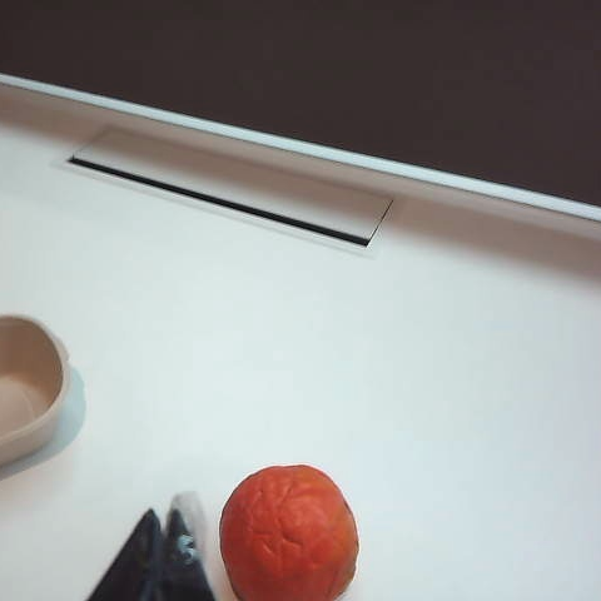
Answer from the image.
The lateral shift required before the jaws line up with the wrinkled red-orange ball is 0.039 meters to the right.
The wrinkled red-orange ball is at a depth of 0.281 meters.
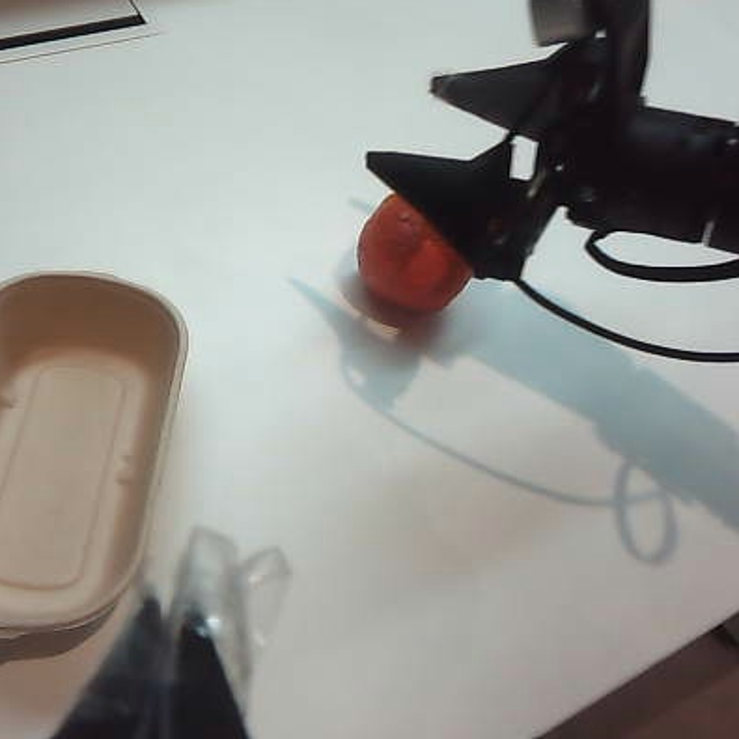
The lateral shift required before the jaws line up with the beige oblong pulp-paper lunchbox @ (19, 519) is 0.109 meters to the left.
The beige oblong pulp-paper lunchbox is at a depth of 0.427 meters.
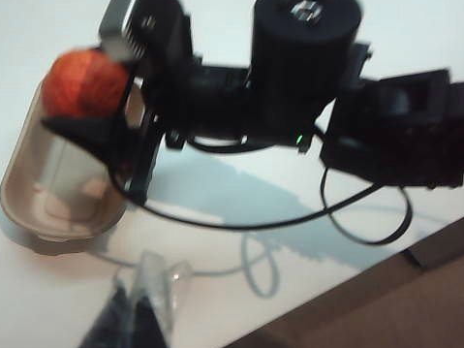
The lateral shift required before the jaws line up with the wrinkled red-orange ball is 0.059 meters to the left.
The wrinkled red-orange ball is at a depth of 0.331 meters.
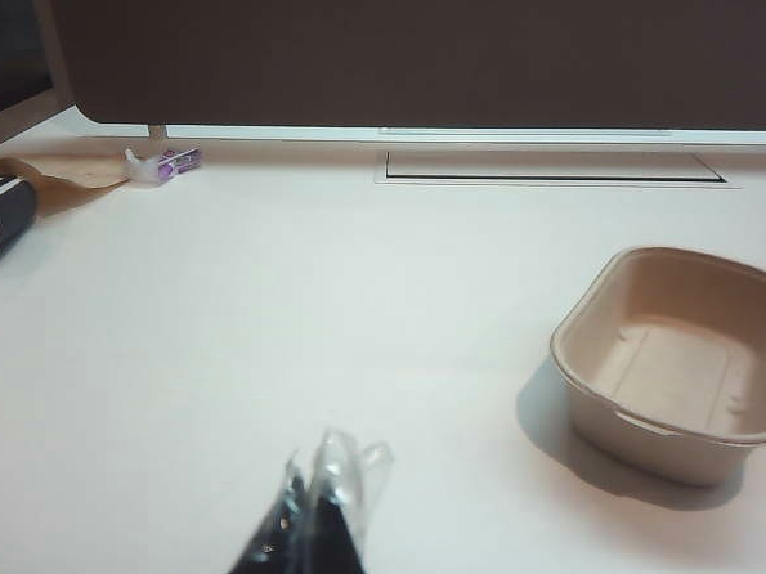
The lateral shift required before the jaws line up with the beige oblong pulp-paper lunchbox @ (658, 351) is 0.198 meters to the right.
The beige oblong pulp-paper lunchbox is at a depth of 0.383 meters.
